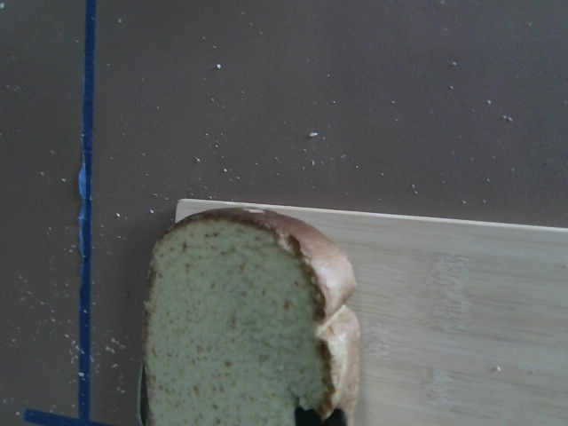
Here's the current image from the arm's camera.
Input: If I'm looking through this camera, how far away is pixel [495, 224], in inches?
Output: 7.9 in.
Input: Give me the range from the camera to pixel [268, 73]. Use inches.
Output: 10.2 in.
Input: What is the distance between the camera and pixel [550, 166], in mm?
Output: 208 mm.
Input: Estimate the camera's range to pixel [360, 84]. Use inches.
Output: 9.5 in.
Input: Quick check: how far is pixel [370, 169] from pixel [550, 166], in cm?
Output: 9.0 cm.
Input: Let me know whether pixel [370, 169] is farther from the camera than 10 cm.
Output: Yep.
